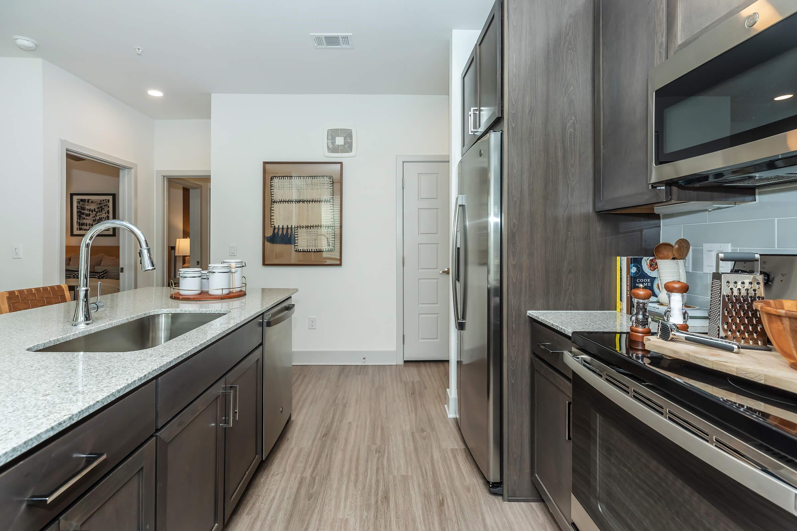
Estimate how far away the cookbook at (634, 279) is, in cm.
171.5
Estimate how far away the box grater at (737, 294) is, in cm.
119.4
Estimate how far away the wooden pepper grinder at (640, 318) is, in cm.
125.2
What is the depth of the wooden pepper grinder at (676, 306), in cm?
129.9
